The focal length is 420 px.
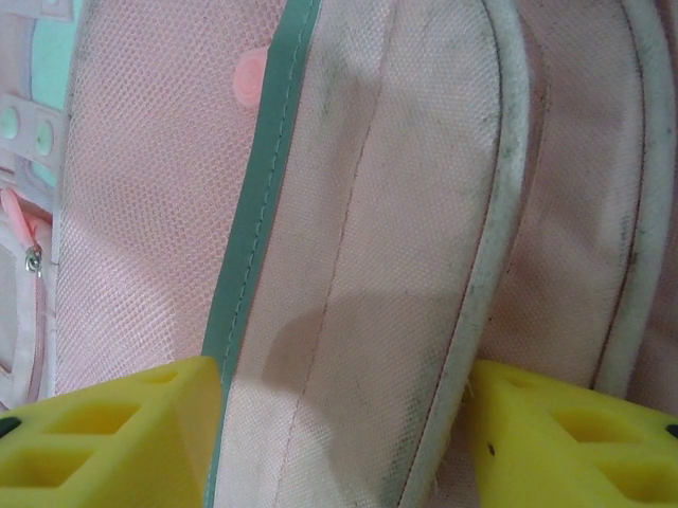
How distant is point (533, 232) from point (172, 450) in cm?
7.9

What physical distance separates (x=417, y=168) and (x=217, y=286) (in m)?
0.07

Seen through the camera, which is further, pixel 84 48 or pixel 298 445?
pixel 84 48

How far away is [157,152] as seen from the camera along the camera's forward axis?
127mm

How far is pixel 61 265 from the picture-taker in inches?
5.86

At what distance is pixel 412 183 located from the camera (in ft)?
0.27

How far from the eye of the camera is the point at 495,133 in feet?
0.24

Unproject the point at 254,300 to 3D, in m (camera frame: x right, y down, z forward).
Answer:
(-0.022, 0.013, 0.109)

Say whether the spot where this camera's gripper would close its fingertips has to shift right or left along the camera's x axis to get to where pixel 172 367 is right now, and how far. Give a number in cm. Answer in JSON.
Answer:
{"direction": "left", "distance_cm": 3.5}

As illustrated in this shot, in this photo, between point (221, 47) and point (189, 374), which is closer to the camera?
point (189, 374)

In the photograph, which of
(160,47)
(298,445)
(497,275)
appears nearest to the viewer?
(497,275)

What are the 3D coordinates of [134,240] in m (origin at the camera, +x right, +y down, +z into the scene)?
(-0.065, -0.004, 0.133)

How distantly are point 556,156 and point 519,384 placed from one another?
0.04 metres

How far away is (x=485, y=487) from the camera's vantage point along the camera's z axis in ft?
0.27

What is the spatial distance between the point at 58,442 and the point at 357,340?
5.4cm

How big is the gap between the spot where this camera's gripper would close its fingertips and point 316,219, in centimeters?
3.8

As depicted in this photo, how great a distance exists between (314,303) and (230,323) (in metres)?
0.03

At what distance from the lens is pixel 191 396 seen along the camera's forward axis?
0.08 meters

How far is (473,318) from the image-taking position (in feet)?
0.25

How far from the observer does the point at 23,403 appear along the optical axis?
221 mm

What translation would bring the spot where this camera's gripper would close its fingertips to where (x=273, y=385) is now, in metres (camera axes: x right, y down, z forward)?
(-0.017, 0.004, 0.010)

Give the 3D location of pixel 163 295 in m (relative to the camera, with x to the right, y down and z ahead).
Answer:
(-0.054, 0.014, 0.129)

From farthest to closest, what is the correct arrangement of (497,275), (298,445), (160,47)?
(160,47) > (298,445) > (497,275)

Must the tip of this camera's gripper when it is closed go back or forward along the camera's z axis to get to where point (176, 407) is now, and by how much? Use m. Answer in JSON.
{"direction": "back", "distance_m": 0.023}

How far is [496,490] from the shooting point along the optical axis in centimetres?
7.7

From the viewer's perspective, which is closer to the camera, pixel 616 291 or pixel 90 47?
pixel 616 291

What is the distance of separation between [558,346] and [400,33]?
0.232ft
